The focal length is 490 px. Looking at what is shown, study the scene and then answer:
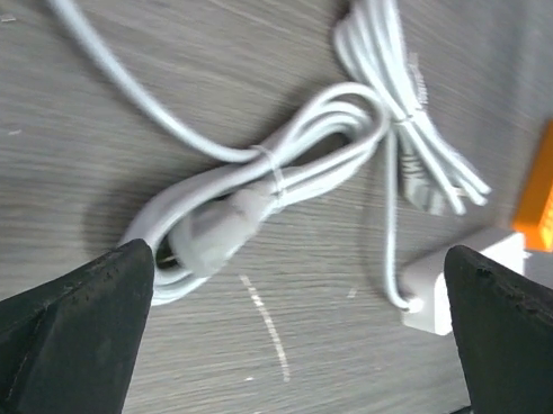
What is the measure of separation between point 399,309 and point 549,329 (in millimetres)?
296

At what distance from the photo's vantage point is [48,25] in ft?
0.612

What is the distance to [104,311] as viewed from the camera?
0.116 meters

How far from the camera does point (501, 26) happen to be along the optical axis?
0.438m

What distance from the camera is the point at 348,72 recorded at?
30.2 cm

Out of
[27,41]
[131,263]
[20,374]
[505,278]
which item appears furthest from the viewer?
[27,41]

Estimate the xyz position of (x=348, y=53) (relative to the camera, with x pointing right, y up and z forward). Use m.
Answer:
(0.043, 0.091, 0.284)

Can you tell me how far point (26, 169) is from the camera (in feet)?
0.617

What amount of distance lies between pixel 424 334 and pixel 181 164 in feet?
0.876

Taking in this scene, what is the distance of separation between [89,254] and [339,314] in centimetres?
17.3

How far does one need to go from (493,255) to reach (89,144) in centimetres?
33.6

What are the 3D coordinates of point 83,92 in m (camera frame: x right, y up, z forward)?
(-0.077, 0.046, 0.198)

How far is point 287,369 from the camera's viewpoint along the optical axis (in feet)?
0.969

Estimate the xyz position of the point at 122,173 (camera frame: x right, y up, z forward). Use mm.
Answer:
(-66, 14, 213)

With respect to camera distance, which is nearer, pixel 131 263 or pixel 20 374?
pixel 20 374

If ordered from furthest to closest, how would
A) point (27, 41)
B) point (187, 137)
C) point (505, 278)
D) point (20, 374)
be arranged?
point (187, 137), point (27, 41), point (505, 278), point (20, 374)

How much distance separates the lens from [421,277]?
35.5 centimetres

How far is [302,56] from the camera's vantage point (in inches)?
10.81

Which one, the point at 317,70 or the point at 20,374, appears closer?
the point at 20,374

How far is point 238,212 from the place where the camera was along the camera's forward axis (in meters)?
0.208

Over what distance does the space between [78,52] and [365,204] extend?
0.661 ft

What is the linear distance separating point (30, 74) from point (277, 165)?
0.115m

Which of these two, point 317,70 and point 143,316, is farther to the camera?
point 317,70
